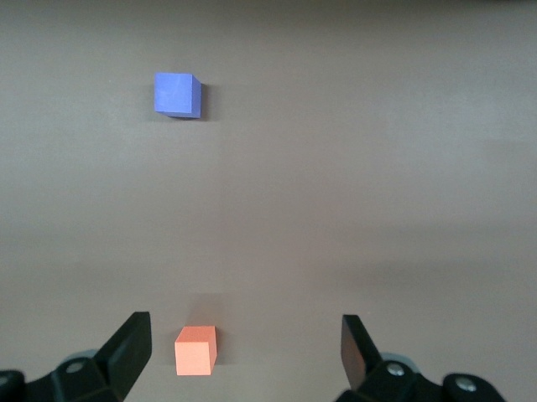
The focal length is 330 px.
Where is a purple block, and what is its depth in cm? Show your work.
Position in the image: (177, 94)
Edge pixels: (153, 95), (201, 95)
Size in pixels = 201 − 153 = 48 px
Physical size ≈ 7.8 cm
Distance = focal length × physical size / size in pixels = 330 × 7.8 / 48 = 53.6 cm
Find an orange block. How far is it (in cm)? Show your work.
Position in the image: (195, 350)
Edge pixels: (195, 326), (195, 375)
Size in pixels = 375 − 326 = 49 px
Physical size ≈ 8.4 cm
Distance = focal length × physical size / size in pixels = 330 × 8.4 / 49 = 56.6 cm
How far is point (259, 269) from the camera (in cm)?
60.3
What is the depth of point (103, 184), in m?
0.586
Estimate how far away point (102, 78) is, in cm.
56.2
